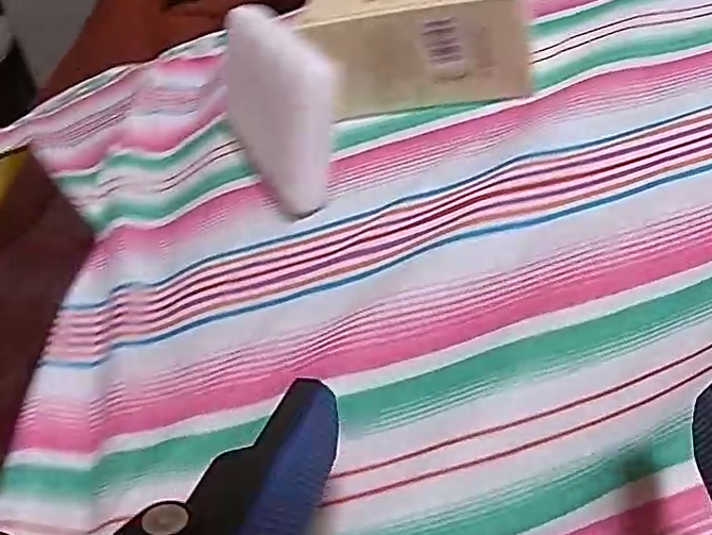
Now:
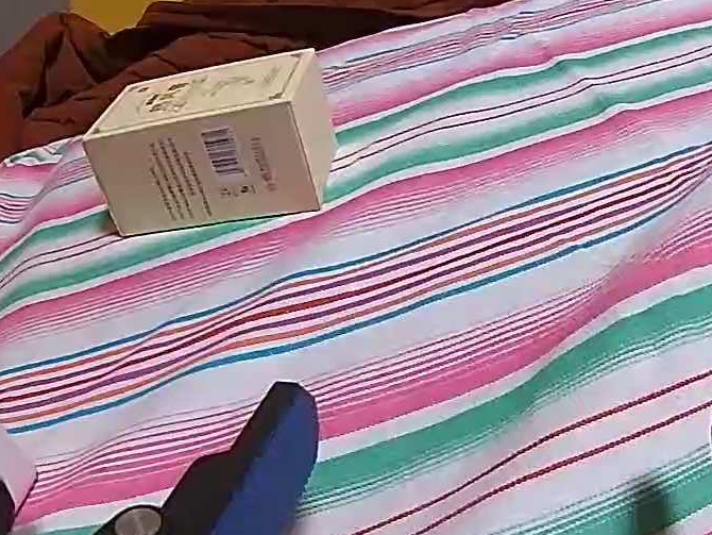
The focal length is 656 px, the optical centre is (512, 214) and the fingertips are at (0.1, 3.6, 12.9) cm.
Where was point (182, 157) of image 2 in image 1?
[403, 44]
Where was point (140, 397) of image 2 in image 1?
[380, 270]
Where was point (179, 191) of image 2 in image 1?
[398, 76]
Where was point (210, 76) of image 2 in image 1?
out of view
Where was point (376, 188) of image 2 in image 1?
[585, 79]
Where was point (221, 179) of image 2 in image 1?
[441, 65]
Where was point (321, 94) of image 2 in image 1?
out of view
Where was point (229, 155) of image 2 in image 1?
[450, 44]
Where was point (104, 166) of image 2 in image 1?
[325, 51]
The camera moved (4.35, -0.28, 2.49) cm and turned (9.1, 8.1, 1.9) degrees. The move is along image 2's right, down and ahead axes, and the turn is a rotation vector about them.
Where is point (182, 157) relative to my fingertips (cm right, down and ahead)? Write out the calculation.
Same point in image 1: (403, 44)
Lens distortion: too large to triangulate
Depth ~ 22.7 cm
Right of the camera ~ -12.6 cm
Down from the camera ~ -2.2 cm
From the fingertips = (right, down, depth) - fingertips = (-12.6, -2.2, 22.7) - (0.1, 3.6, 12.9) = (-12.7, -5.8, 9.8) cm
If I closed now, would that point be between the fingertips? no
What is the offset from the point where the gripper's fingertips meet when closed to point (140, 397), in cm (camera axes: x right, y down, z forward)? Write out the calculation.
Same point in image 1: (380, 270)
Lens distortion: too large to triangulate
Depth ~ 17.3 cm
Right of the camera ~ -11.5 cm
Down from the camera ~ 5.6 cm
From the fingertips = (right, down, depth) - fingertips = (-11.5, 5.6, 17.3) - (0.1, 3.6, 12.9) = (-11.6, 2.0, 4.4) cm
If I closed now, would that point be between the fingertips? no
